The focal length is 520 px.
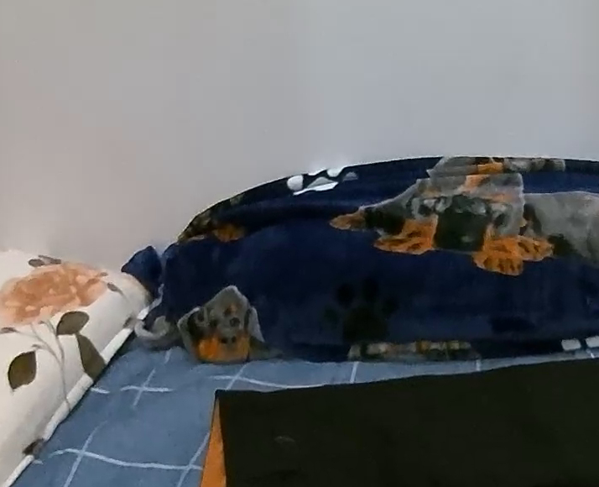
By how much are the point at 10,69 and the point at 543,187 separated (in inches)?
31.42

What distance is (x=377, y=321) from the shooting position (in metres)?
0.508

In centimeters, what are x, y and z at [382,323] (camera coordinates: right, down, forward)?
(8.3, 8.0, 50.7)

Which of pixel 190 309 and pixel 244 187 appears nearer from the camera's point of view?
pixel 190 309

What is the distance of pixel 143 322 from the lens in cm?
66.1

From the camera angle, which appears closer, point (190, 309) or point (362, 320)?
point (362, 320)

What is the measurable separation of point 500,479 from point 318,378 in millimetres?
243

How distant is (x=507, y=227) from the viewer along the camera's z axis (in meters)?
0.503

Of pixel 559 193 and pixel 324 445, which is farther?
pixel 559 193

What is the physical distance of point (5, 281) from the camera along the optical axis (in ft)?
2.225

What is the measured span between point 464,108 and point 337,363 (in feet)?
1.140

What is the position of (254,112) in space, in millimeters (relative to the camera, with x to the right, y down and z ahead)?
(-62, -175, 670)

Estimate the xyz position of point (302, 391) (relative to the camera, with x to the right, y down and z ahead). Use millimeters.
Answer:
(2, 139, 473)

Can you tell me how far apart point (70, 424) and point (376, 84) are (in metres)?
0.538

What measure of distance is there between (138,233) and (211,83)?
25.2cm

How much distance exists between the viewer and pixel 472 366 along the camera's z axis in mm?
478

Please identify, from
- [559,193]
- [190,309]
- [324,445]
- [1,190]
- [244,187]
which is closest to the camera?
[324,445]

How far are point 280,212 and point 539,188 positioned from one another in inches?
12.11

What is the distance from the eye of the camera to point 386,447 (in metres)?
0.376

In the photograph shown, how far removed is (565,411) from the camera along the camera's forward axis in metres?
0.357

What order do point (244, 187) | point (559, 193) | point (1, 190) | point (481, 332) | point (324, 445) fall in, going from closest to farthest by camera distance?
point (324, 445)
point (481, 332)
point (559, 193)
point (244, 187)
point (1, 190)

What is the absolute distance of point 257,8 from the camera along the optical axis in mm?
620

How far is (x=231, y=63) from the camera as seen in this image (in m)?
0.653
